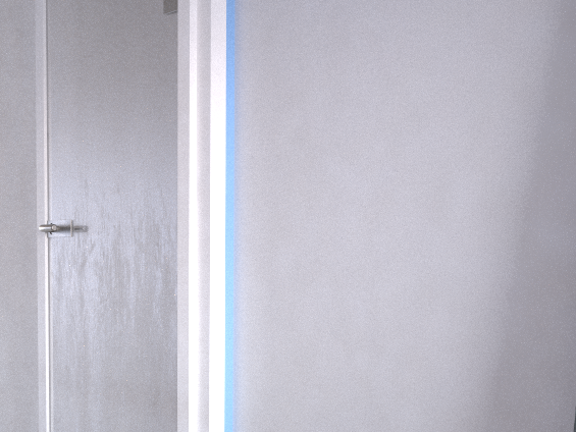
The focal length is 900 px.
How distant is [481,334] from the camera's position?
2.00 metres

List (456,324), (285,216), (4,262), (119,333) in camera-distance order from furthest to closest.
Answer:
1. (4,262)
2. (119,333)
3. (285,216)
4. (456,324)

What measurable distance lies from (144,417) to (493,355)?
1331 mm

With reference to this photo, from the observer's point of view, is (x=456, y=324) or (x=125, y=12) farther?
(x=125, y=12)

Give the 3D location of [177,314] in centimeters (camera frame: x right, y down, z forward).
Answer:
(-33, 30, 273)

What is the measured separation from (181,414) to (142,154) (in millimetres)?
834

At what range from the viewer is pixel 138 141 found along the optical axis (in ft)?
9.63

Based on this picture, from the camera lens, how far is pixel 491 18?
2023 mm

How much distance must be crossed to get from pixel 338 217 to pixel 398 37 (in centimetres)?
47

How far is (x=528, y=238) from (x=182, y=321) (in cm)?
118

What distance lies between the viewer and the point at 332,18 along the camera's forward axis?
2.43 meters

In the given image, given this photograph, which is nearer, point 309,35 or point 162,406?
point 309,35

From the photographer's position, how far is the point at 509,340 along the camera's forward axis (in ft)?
6.36

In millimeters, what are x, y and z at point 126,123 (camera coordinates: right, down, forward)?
(-521, -295, 2984)

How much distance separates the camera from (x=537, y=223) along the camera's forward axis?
1.90 metres

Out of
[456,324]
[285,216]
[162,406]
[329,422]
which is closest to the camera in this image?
[456,324]

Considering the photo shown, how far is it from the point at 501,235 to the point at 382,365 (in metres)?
0.48

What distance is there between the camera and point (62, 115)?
10.8 feet

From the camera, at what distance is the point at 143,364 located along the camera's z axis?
9.44 feet

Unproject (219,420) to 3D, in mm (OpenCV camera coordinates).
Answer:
(-206, 612, 2665)

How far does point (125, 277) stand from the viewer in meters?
2.96

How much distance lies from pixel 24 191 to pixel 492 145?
2.47m
